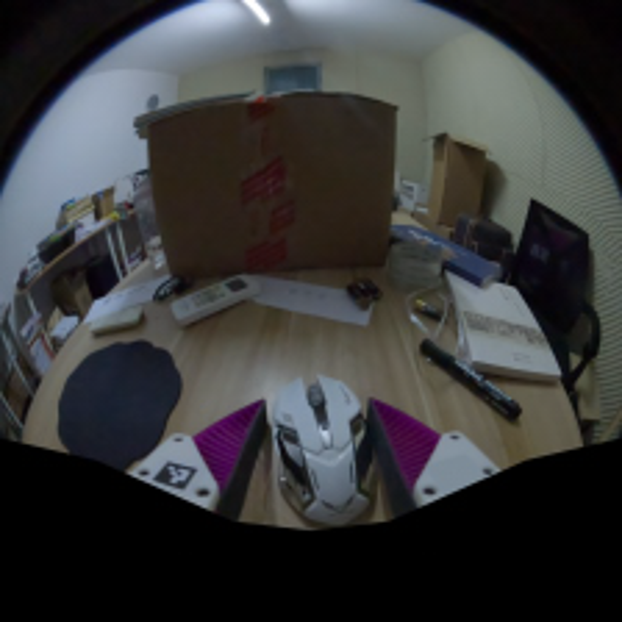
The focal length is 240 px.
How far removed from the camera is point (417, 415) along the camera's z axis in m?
0.191

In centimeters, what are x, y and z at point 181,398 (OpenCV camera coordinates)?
(-12.9, 8.8, 20.6)

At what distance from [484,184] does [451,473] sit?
2.463m

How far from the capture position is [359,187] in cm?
35.2

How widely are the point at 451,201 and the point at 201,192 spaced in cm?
200.1

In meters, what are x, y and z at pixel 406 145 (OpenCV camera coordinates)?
(1.386, -2.392, 2.718)

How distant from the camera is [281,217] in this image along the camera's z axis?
37.0 centimetres

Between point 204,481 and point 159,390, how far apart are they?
18.3 cm

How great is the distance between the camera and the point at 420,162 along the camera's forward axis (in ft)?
9.295

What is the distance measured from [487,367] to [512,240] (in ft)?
5.650

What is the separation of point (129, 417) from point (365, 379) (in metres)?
0.249

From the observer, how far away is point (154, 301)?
36.0cm

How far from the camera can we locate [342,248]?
0.415 meters

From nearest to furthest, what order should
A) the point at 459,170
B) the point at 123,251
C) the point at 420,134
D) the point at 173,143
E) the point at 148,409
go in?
1. the point at 148,409
2. the point at 173,143
3. the point at 459,170
4. the point at 123,251
5. the point at 420,134

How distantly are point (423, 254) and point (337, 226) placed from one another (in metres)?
0.159

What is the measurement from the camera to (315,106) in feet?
0.879

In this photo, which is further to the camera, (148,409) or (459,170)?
(459,170)

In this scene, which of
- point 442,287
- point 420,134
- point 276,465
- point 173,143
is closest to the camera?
point 276,465

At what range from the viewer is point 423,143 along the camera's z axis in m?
2.634

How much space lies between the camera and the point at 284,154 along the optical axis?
309 mm

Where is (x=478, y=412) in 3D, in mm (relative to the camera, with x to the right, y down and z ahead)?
(166, 101, 181)

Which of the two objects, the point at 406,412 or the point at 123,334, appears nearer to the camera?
the point at 406,412

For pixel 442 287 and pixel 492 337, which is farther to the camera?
pixel 442 287
